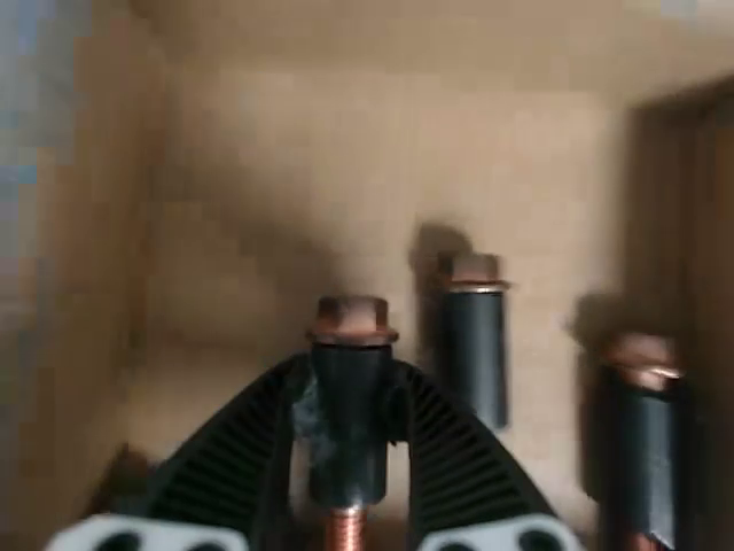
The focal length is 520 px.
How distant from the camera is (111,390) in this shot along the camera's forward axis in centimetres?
13.9

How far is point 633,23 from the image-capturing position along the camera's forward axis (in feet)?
0.393

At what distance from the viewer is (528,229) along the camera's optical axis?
15.4 cm

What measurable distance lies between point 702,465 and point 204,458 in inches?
4.93

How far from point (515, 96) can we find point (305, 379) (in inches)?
4.15

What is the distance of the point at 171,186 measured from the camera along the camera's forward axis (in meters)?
0.153

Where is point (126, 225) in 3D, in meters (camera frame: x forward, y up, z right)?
(0.140, 0.014, -0.068)

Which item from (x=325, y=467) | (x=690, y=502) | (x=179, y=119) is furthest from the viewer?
(x=179, y=119)

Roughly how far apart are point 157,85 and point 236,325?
72mm

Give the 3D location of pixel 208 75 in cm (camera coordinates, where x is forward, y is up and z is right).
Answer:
(15.5, 6.0, -5.1)

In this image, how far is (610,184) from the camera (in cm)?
15.6

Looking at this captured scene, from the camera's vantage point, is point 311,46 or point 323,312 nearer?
point 323,312

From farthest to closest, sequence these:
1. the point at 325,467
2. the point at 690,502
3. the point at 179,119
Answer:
the point at 179,119
the point at 690,502
the point at 325,467

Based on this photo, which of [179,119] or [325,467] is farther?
[179,119]

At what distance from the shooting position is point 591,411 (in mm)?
148

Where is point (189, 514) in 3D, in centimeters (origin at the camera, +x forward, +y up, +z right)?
(7.8, -3.6, -2.8)

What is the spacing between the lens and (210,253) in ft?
0.493

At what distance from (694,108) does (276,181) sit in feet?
0.402

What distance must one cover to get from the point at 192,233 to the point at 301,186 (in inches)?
1.35

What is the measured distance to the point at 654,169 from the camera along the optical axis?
157mm

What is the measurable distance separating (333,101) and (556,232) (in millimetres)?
78

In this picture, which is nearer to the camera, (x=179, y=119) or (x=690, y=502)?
(x=690, y=502)

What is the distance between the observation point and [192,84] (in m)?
0.155
